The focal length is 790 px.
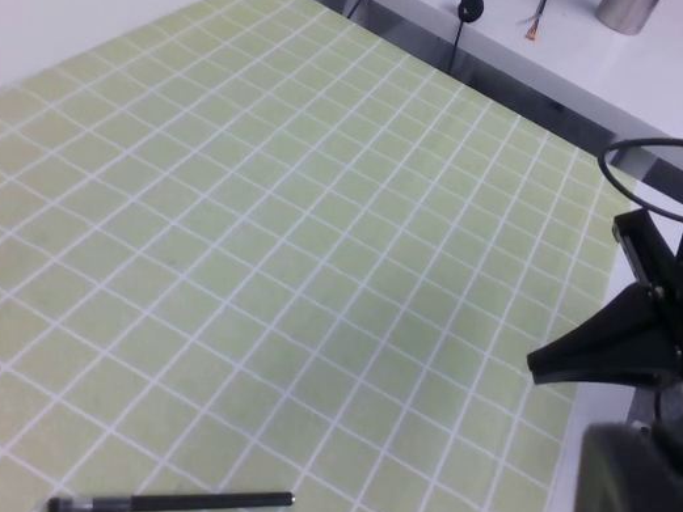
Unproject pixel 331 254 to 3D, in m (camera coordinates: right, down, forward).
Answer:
(-0.009, -0.001, 0.680)

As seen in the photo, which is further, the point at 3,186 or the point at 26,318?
the point at 3,186

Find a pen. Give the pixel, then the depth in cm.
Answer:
(169, 504), 47.2 cm

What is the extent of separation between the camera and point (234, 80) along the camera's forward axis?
2.685 ft

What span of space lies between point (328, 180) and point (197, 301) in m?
0.216

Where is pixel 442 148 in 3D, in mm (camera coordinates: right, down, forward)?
(109, -117, 863)

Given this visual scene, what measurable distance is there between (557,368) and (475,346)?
0.773ft

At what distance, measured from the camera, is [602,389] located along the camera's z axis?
67.4cm

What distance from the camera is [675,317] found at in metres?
0.411

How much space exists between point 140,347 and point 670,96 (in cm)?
74.5

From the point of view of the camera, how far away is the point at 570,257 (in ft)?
2.615

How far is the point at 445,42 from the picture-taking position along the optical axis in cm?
101.3

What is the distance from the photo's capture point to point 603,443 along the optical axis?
4.08 inches

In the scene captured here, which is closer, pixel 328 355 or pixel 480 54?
pixel 328 355

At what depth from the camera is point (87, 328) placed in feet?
1.782

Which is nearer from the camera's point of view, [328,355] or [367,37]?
[328,355]

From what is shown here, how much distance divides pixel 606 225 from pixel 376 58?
0.332 meters

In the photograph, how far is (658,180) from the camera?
973 millimetres
